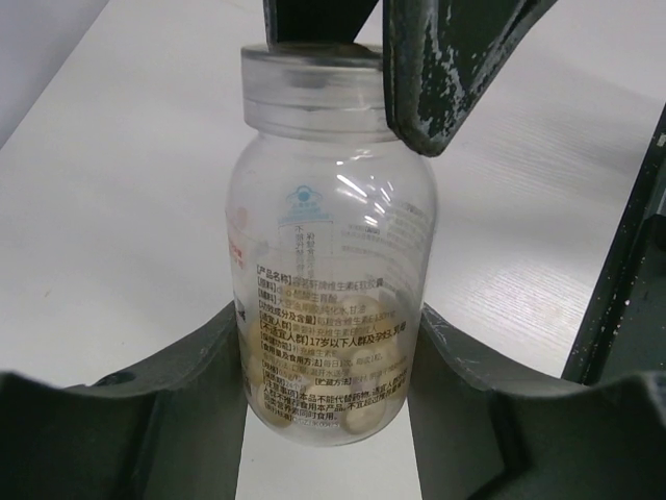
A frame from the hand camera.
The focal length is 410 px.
How far into the scene is the spot at column 472, row 27, counting from the camera?
That's 7.2 cm.

Please determine whether the spot at column 423, row 356 is closer to the camera than the spot at column 168, row 61.
Yes.

Range to the spot at column 194, row 102?
That's 50.1 cm.

the spot at column 494, row 368 further than 20 cm from cam
No.

What distance separates the spot at column 494, row 368 from the spot at column 114, row 129?
Approximately 55.5 cm.

Now find how far the spot at column 168, row 61 is from the spot at column 56, row 335.
I'd say 35.9 cm.

Looking at this photo, what's the depth of the spot at column 56, row 335?
44.4 cm from the camera.

Distance of the spot at column 114, row 129 from the lens?
I'd estimate 50.5 cm.

